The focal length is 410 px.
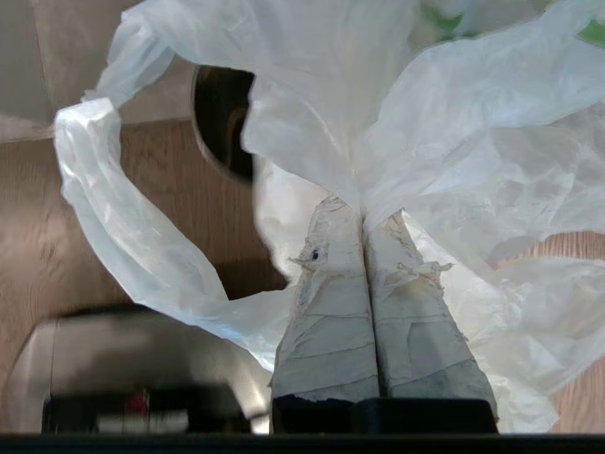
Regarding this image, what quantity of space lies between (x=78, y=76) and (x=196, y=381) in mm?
601

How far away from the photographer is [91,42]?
768 mm

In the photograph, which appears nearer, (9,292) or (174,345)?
(174,345)

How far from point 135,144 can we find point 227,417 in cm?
51.2

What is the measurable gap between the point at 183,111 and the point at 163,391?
0.472 m

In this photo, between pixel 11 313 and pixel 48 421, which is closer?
pixel 48 421

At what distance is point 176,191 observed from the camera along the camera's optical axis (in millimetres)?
768

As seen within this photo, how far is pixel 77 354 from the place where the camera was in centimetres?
56.8

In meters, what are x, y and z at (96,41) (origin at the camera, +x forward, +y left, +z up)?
(0.766, 0.380, 0.342)

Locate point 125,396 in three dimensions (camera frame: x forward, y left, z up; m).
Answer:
(0.560, 0.240, -0.230)

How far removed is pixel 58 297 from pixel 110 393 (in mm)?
362

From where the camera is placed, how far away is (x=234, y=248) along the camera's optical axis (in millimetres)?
760

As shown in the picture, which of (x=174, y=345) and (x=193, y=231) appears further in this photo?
(x=193, y=231)

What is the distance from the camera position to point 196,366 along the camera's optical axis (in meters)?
0.557

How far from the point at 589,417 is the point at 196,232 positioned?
2.669ft

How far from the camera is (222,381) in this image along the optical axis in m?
0.553

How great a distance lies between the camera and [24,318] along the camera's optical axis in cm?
84.7

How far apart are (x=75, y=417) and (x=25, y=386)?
0.084 metres

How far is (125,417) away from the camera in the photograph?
55.2 centimetres

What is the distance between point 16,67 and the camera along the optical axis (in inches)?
27.73

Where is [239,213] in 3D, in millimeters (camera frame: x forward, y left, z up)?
(751, 115, 24)
